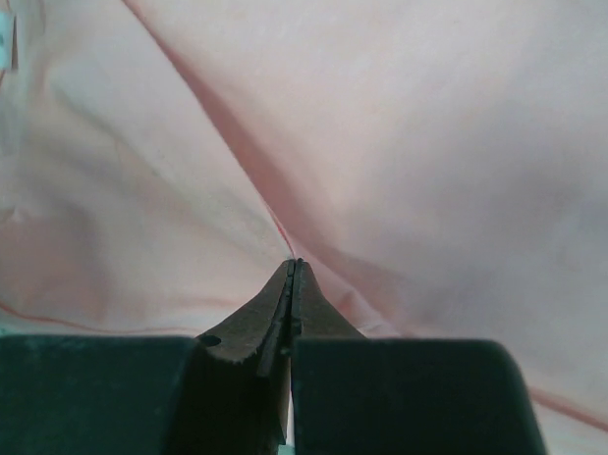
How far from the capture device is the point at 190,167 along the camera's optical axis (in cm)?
17.0

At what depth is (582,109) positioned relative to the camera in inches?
5.55

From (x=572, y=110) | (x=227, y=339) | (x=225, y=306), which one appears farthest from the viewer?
(x=225, y=306)

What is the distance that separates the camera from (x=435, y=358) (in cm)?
3.3

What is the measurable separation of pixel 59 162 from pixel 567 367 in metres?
0.258

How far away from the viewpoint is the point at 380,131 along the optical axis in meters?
0.159

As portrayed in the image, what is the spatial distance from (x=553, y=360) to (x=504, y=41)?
0.138m

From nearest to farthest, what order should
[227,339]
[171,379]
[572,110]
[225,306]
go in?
[171,379], [227,339], [572,110], [225,306]

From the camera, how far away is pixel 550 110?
143mm

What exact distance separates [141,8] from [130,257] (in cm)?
11.5

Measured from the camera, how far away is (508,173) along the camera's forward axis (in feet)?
0.501

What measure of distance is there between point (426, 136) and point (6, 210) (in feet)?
0.693

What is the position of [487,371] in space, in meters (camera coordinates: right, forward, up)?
(0.015, 0.032, -0.012)

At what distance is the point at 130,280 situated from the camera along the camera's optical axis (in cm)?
19.4

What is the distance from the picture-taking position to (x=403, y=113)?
15.5 centimetres

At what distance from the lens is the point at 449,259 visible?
0.168 m

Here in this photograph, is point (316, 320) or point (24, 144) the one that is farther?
point (24, 144)

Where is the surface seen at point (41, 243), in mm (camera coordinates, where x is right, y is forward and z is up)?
(-133, 196, -8)

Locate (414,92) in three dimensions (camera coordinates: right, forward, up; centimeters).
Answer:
(4.4, 15.2, 5.4)

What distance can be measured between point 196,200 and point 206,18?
78 millimetres

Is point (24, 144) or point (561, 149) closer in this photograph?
point (561, 149)

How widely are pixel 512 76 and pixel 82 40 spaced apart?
185 mm

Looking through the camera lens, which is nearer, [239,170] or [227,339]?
[227,339]
